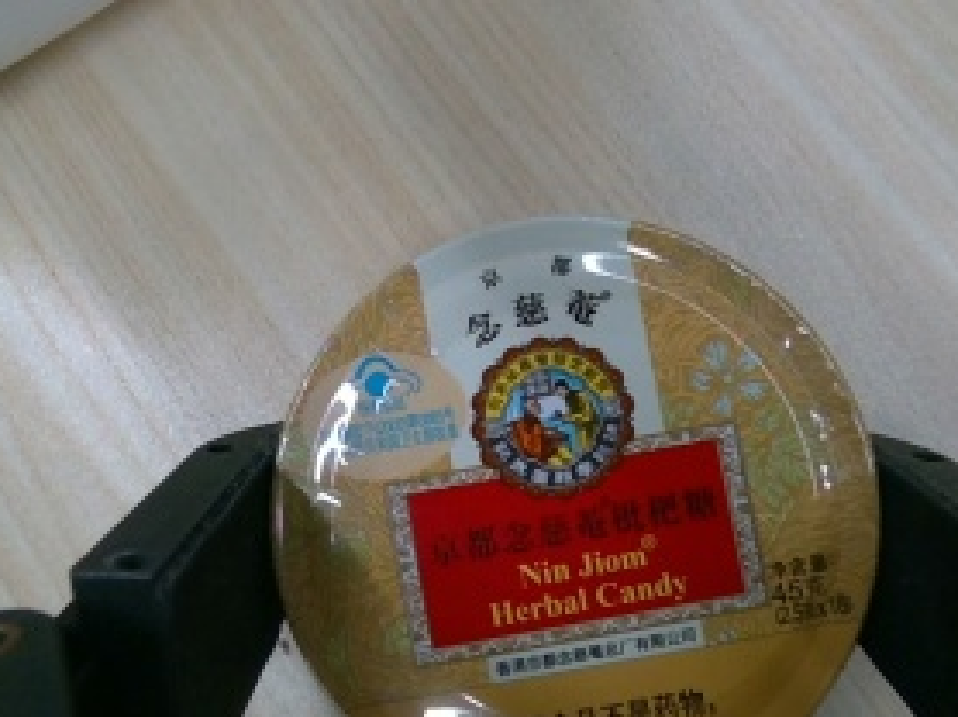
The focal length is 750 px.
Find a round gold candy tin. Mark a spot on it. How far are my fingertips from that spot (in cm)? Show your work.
Where the fingertips would meet: pixel (543, 456), depth ≈ 11.2 cm
Round gold candy tin: pixel (573, 542), depth ≈ 8.7 cm
Forward = object depth - fingertip depth = 8.7 - 11.2 = -2.5 cm
Right of the fingertips ≈ 0.1 cm
Down from the fingertips ≈ 0.8 cm
Distance = √(forward² + right² + down²) = √((-2.5)² + 0.1² + 0.8²) = 2.6 cm
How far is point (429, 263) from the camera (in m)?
0.089
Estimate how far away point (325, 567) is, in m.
0.083
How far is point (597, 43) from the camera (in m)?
0.113
